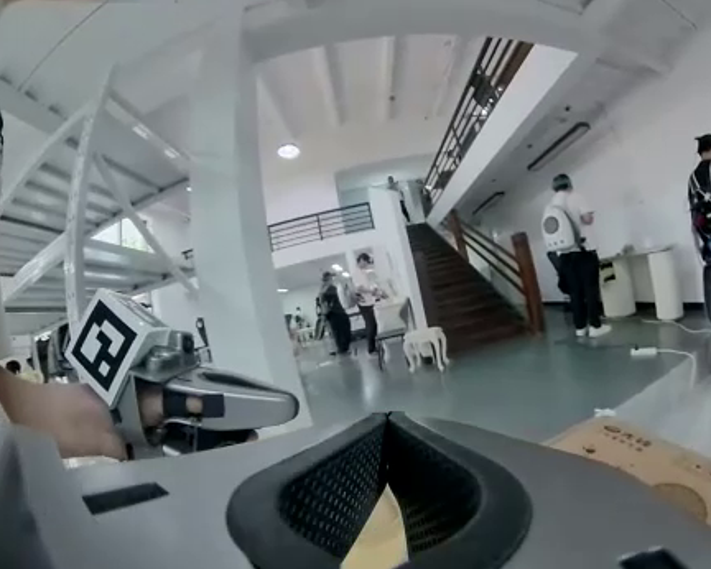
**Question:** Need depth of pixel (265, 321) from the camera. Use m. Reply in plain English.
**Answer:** Relative to the camera, pixel (265, 321) sits at a depth of 0.924 m.

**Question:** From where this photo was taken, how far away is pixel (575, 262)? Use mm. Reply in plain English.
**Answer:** The range from the camera to pixel (575, 262) is 1945 mm.

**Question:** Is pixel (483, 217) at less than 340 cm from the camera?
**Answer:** no

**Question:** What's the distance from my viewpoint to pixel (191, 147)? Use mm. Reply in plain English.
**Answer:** Relative to the camera, pixel (191, 147) sits at a depth of 922 mm.

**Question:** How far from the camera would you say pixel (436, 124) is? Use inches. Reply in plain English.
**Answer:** Pixel (436, 124) appears at a camera distance of 247.6 in.

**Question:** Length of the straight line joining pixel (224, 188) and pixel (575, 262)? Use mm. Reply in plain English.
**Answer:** Measured point to point, pixel (224, 188) and pixel (575, 262) are 2921 mm apart.

